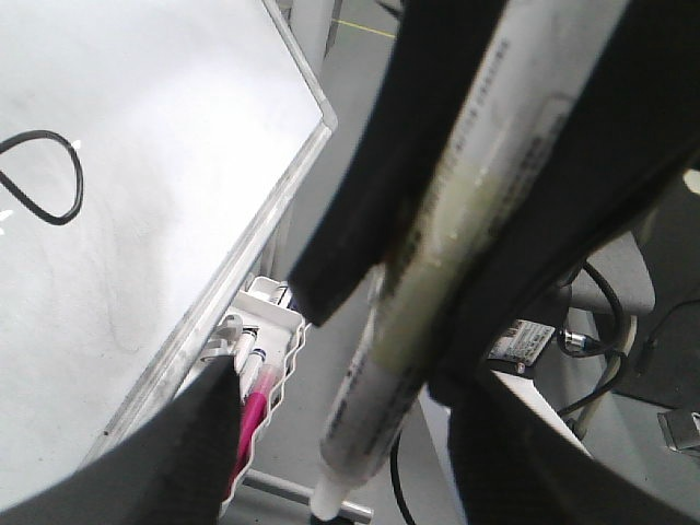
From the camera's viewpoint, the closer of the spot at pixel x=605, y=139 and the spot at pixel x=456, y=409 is the spot at pixel x=605, y=139.
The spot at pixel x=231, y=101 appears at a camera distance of 16.0 inches.
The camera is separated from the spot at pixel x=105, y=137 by 11.3 inches.
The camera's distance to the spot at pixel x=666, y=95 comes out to 3.4 inches.
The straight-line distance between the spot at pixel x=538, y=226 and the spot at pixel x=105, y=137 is 10.3 inches.
